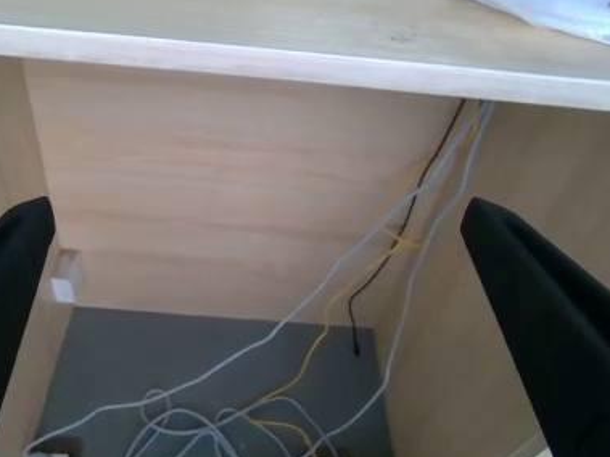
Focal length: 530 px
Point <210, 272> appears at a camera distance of 114.0 centimetres.
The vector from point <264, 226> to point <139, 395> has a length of 45.2 centimetres.
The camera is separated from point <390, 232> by 107.1 centimetres.
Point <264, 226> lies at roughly 105.5 centimetres from the camera.
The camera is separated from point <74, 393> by 106.1 centimetres.
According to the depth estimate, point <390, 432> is 114.0 centimetres from the camera.
